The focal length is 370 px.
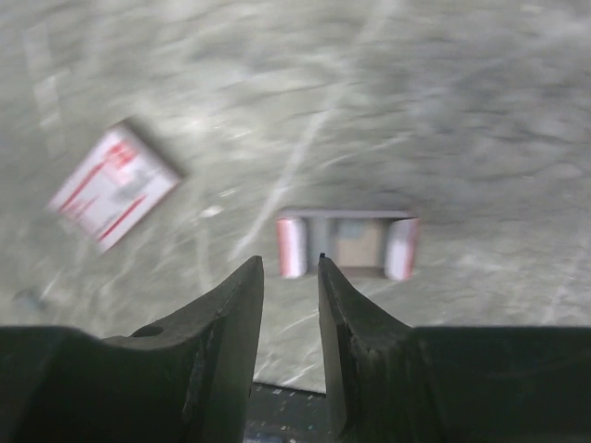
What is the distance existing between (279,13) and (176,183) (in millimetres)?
92

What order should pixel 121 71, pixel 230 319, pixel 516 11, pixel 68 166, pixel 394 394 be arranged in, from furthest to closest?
pixel 68 166
pixel 121 71
pixel 516 11
pixel 230 319
pixel 394 394

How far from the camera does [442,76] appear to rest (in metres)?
0.157

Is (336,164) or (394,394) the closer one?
(394,394)

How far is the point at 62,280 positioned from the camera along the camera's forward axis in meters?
0.239

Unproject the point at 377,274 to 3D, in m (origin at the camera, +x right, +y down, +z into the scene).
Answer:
(0.047, 0.030, 0.208)

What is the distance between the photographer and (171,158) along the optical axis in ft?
0.620

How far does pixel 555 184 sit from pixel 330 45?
4.99 inches

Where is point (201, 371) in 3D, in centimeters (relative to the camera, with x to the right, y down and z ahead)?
(-1.6, 2.5, 6.2)

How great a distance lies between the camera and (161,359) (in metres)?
0.045

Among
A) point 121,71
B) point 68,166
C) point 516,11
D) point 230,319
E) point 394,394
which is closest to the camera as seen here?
point 394,394

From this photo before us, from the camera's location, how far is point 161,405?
5.4 cm

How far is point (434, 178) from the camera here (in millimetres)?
179

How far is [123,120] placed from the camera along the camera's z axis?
0.596 feet

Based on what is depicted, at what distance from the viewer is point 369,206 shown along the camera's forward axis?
0.624 feet

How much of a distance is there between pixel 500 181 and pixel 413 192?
1.65 inches

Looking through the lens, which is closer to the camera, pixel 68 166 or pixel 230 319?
pixel 230 319

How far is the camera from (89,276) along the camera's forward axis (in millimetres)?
234

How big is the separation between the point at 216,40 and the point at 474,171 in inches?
5.29

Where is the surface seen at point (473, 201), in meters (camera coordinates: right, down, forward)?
(0.090, -0.010, 0.183)

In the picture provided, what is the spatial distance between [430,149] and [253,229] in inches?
3.99

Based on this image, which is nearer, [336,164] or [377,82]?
[377,82]
